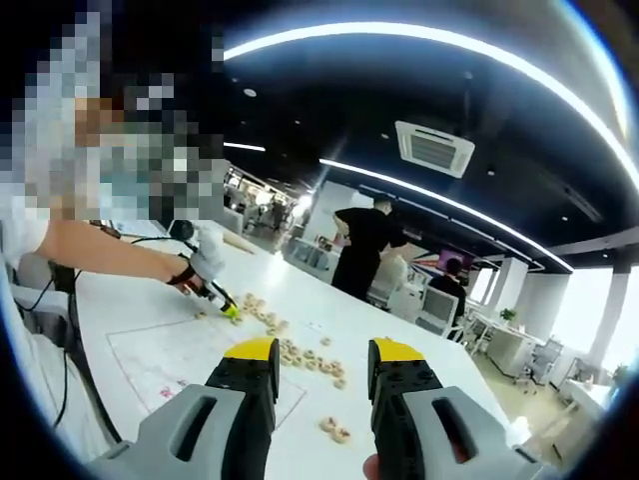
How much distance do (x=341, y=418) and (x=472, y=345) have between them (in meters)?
4.650

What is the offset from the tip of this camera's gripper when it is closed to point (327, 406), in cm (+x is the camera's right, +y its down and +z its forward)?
(-0.2, 24.0, 16.7)

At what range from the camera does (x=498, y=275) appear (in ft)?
15.250

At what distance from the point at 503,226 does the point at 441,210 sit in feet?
5.807

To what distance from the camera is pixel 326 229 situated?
5230mm

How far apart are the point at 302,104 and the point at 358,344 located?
307.5 centimetres

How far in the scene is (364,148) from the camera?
3.260 m

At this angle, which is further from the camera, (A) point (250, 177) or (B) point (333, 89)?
(A) point (250, 177)

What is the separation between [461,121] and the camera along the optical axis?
61.93 inches

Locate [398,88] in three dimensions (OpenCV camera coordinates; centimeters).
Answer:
(75.9, -152.8, 159.4)

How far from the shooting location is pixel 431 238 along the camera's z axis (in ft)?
17.557

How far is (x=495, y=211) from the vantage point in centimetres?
291.8

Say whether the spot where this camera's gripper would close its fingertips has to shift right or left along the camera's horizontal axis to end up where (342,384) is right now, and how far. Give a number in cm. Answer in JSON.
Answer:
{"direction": "right", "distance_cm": 3.2}

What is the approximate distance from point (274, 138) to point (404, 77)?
11.003 ft

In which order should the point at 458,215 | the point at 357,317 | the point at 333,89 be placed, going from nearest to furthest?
the point at 357,317
the point at 333,89
the point at 458,215

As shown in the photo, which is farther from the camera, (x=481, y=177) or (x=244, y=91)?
(x=244, y=91)

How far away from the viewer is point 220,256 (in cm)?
41.9

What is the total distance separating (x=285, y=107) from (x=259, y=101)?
481mm

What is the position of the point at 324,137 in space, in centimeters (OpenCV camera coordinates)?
(4.0, -185.1, 342.6)

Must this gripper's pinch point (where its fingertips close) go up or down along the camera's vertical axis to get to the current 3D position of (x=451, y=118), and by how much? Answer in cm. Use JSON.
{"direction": "up", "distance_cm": 134.5}

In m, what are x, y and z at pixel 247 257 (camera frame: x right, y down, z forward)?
(-0.400, 0.082, 1.065)

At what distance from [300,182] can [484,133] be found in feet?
14.594

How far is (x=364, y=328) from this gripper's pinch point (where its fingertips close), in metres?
0.704

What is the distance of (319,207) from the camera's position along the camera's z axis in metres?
5.354

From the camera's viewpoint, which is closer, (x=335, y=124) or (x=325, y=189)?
(x=335, y=124)

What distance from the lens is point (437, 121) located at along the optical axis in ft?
5.873

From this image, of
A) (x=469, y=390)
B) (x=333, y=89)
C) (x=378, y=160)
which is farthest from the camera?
(x=378, y=160)
